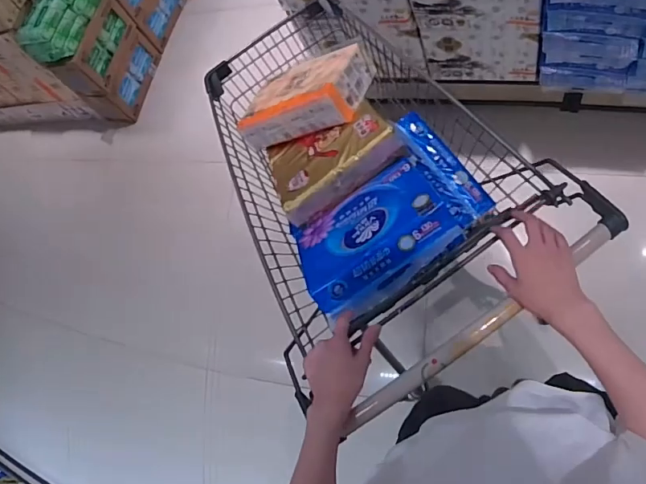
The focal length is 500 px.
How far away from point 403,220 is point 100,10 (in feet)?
5.820

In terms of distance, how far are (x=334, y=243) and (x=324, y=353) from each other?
0.249m

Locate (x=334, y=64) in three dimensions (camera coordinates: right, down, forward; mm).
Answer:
(11, -372, 1006)

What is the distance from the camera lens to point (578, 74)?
124.8 cm

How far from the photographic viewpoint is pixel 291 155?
1.060 metres

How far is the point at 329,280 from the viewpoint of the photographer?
2.632 ft

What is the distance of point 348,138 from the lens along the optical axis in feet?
3.110

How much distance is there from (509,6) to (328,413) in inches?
42.41

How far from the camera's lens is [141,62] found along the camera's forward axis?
2116mm

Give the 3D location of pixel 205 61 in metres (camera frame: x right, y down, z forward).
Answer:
(-0.585, -0.784, 2.133)

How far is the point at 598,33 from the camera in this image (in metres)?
1.037

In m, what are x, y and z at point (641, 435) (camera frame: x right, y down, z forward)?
(0.297, 0.207, 0.393)

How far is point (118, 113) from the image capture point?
6.896 ft

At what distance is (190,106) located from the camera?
2.158 meters

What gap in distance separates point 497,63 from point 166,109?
149.3 cm

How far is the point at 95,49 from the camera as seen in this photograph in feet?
5.976
